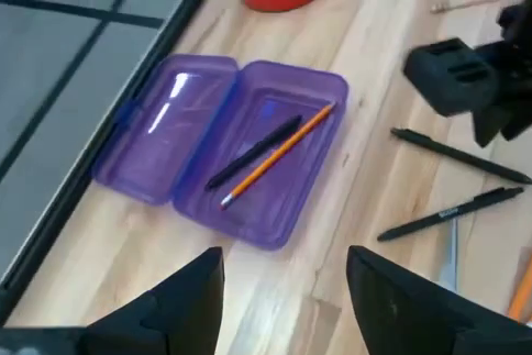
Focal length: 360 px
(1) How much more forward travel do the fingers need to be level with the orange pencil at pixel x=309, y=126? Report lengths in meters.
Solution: 0.328 meters
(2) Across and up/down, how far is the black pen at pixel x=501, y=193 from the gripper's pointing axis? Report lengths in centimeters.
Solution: right: 22.8 centimeters / down: 5.5 centimeters
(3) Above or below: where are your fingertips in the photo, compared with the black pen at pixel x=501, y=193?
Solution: below
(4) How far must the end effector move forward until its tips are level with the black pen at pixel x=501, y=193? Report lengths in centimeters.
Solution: 22.9 centimeters
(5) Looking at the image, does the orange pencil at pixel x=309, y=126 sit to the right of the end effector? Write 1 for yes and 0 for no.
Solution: 1
